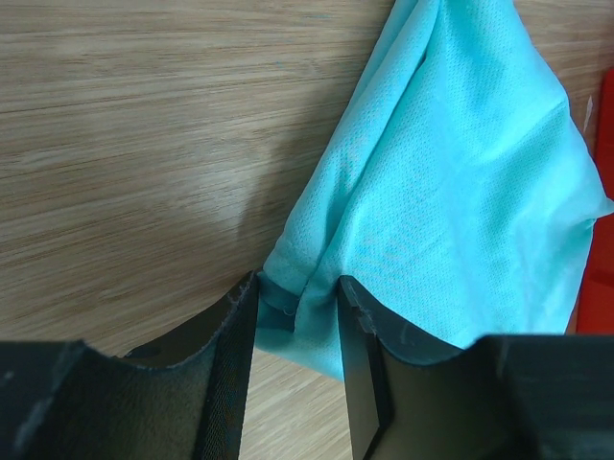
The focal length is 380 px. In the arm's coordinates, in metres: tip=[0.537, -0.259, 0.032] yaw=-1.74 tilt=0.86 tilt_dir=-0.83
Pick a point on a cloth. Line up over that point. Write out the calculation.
Cloth: pixel (453, 194)
Spot straight below the gripper: (299, 278)
Error right in the picture: about 0.078 m
Error up in the picture: about 0.029 m
Picture right, in the arm's axes = (cos(yaw), sin(yaw)) = (cos(-1.74), sin(-1.74)) = (-0.168, -0.986)
Picture up, in the arm's axes = (-sin(yaw), cos(yaw)) = (0.986, -0.168)
Move = error right * picture right + error up * picture up = 0.078 * (-0.168, -0.986) + 0.029 * (0.986, -0.168) = (0.015, -0.082) m
New position = tip + move = (0.537, -0.259) + (0.015, -0.082) = (0.552, -0.341) m
Length of the move = sqrt(0.015^2 + (-0.082)^2) = 0.083 m
Lined up already (within 0.02 m)? 0.083 >= 0.02, so no
